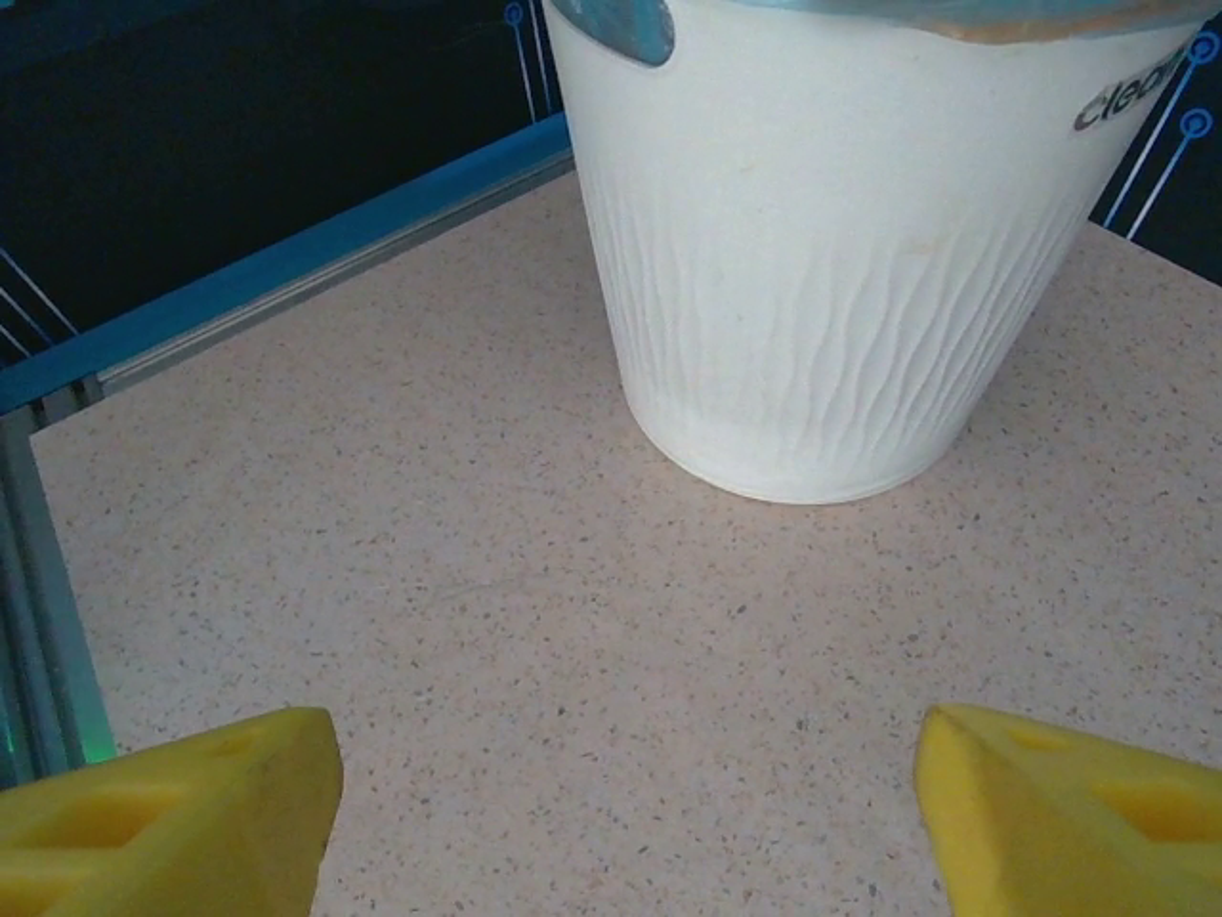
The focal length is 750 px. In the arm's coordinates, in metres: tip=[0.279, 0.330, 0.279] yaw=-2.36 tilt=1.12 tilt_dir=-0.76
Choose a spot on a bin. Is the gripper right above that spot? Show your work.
Bin: pixel (821, 249)
Spot straight below the gripper: below the image
Offset right in the image ≈ 0.070 m
Offset up in the image ≈ 0.203 m
Image right, in the arm's axes = (cos(yaw), sin(yaw)) = (cos(-2.36), sin(-2.36)) = (-0.710, -0.704)
Image up, in the arm's axes = (-sin(yaw), cos(yaw)) = (0.704, -0.710)
Move = offset right × image right + offset up × image up = 0.070 × (-0.710, -0.704) + 0.203 × (0.704, -0.710) = (0.093, -0.193) m
New position = tip + move = (0.279, 0.330) + (0.093, -0.193) = (0.372, 0.137) m
Length of the move = √(0.093² + (-0.193)²) = 0.214 m
Lined up (within 0.02 m)? 0.214 ≥ 0.02, so no
